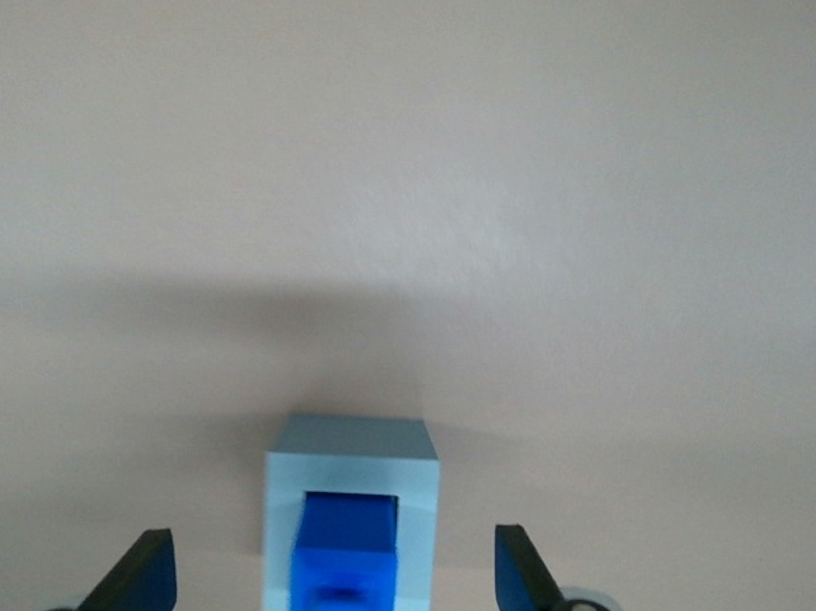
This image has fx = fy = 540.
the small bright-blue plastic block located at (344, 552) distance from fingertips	8 cm
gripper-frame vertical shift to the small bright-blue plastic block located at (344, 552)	down by 5 cm
